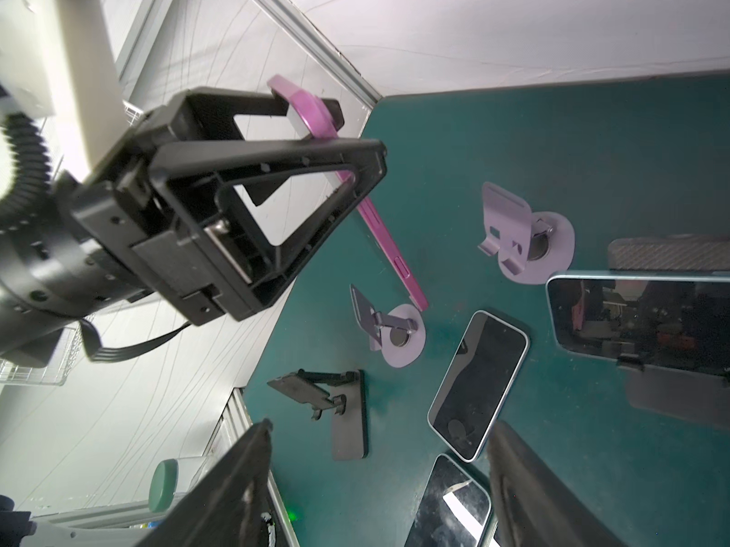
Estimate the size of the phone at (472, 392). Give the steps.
Real size ≈ 14.9 cm
Opposite edges: (448, 444), (505, 322)
Apparent size = √((505 - 448)² + (444 - 322)²) = 135 px
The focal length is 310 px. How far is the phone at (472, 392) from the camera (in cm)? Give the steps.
Distance = focal length · real size / apparent size = 310 · 14.9 / 135 = 34.2 cm
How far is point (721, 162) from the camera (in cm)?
27.2
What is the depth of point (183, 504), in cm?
6.3
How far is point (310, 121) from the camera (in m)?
0.116
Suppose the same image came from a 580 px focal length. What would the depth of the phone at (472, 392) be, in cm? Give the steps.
Distance = focal length · real size / apparent size = 580 · 14.9 / 135 = 64.0 cm
